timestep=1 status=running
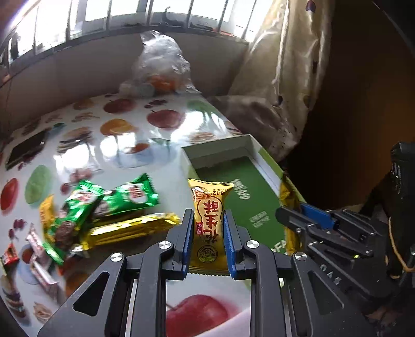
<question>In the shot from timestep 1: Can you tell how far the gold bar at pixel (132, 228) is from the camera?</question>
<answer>16.6cm</answer>
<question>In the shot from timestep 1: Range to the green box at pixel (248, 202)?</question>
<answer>24.4cm</answer>
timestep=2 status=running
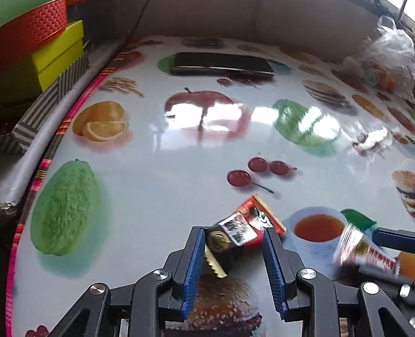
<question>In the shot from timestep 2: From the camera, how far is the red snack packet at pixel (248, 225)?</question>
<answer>14.0cm</answer>
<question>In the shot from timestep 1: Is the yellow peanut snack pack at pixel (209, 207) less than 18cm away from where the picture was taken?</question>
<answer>yes</answer>
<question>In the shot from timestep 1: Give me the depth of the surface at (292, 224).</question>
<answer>12.8cm</answer>
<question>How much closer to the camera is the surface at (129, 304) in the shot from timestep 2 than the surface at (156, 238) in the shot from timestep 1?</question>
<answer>12.0cm</answer>
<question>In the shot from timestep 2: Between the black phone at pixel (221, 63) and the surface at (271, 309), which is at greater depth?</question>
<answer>the black phone at pixel (221, 63)</answer>
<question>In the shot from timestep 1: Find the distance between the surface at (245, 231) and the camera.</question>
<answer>9.0cm</answer>
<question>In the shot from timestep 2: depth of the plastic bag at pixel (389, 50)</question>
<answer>30.9cm</answer>
